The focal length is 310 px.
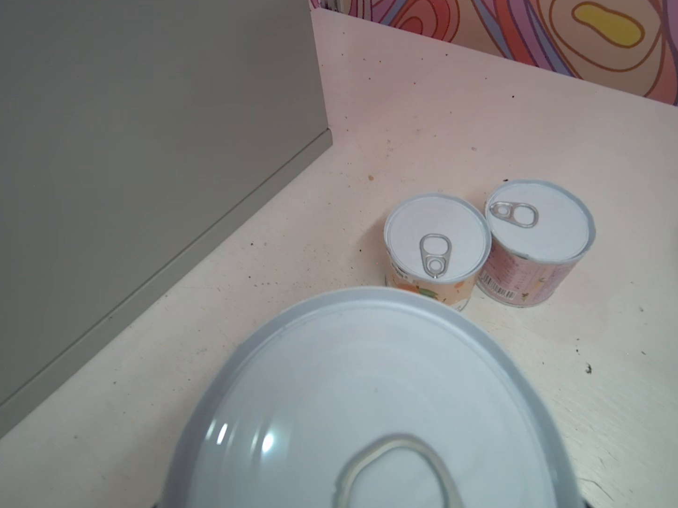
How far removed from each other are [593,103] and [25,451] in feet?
2.088

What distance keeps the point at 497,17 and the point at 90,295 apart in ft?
2.065

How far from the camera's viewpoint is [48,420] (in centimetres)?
24.9

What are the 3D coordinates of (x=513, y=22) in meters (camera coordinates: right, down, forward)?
(0.278, -0.344, 0.469)

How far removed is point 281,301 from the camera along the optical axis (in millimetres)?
276

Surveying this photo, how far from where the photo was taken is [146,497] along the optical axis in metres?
0.213

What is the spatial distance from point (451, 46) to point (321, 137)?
0.997ft

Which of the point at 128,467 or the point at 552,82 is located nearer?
the point at 128,467

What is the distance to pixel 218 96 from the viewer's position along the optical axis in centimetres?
25.3

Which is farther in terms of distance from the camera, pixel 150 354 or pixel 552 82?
pixel 552 82

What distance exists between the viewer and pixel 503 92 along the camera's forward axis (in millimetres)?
405

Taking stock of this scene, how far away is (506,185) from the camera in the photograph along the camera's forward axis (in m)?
0.236

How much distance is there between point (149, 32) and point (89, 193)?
0.334 feet

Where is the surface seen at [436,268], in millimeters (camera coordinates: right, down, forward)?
(66, 9, 205)

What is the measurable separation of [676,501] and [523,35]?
56.2 cm

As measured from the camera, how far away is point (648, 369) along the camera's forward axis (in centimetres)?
20.6

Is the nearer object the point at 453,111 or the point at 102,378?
the point at 102,378

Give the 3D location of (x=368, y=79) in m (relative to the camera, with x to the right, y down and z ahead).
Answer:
(0.046, -0.243, 0.462)

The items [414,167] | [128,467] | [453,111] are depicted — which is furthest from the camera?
[453,111]

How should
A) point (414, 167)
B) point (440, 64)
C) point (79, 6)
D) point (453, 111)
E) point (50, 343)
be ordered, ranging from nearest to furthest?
point (79, 6), point (50, 343), point (414, 167), point (453, 111), point (440, 64)

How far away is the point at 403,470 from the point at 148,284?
0.263m

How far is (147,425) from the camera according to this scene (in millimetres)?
237

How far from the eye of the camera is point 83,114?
196 millimetres
